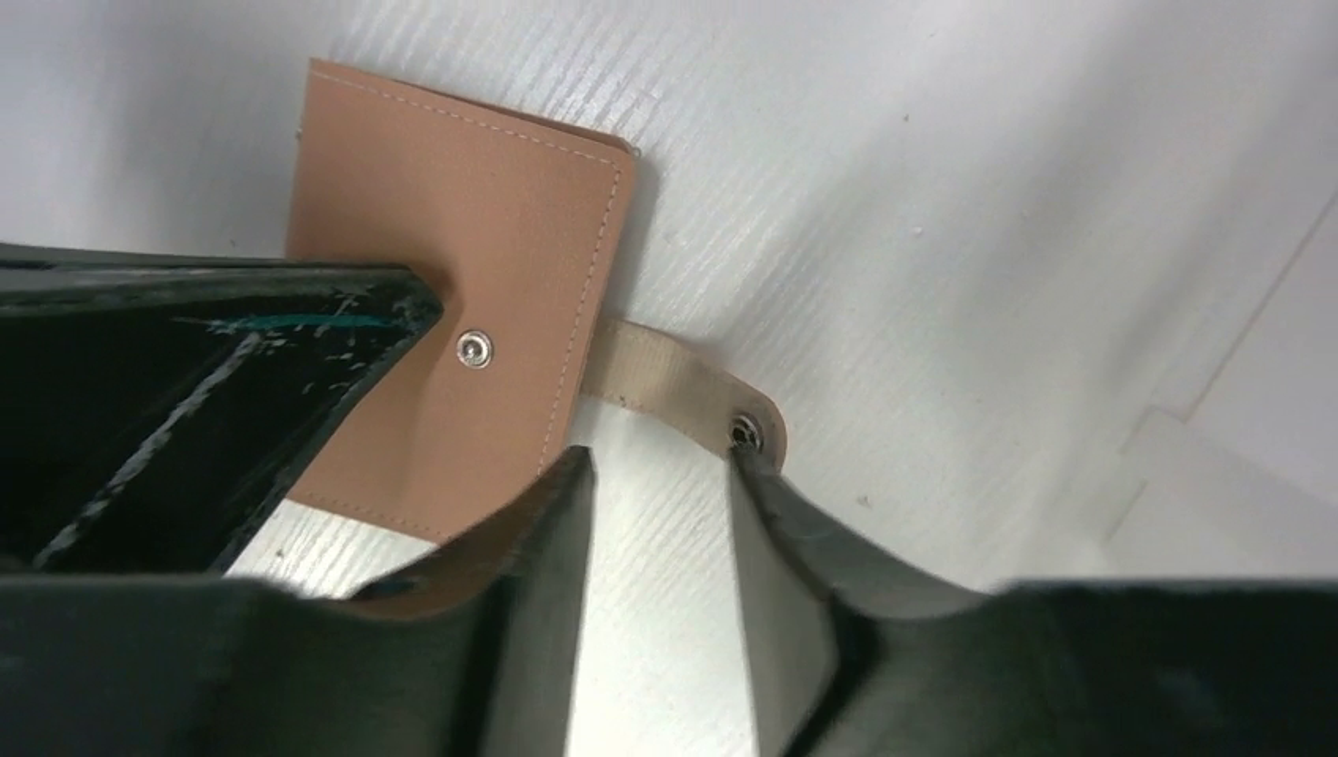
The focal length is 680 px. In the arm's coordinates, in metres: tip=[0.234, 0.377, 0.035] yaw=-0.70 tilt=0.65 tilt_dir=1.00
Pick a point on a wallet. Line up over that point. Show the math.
Wallet: pixel (466, 190)
Going straight down, the gripper lands at: (667, 428)
Gap right in the image ≈ -0.044 m
Gap up in the image ≈ 0.057 m
Image right, in the arm's axes = (cos(yaw), sin(yaw)) = (cos(-0.70), sin(-0.70)) = (0.765, -0.644)
Image up, in the arm's axes = (-sin(yaw), cos(yaw)) = (0.644, 0.765)
Move = gap right * image right + gap up * image up = -0.044 * (0.765, -0.644) + 0.057 * (0.644, 0.765) = (0.003, 0.072) m
Goal = tip + move = (0.234, 0.377) + (0.003, 0.072) = (0.237, 0.449) m
Distance to move = sqrt(0.003^2 + 0.072^2) = 0.072 m
Already lined up (within 0.02 m)? 0.072 >= 0.02, so no
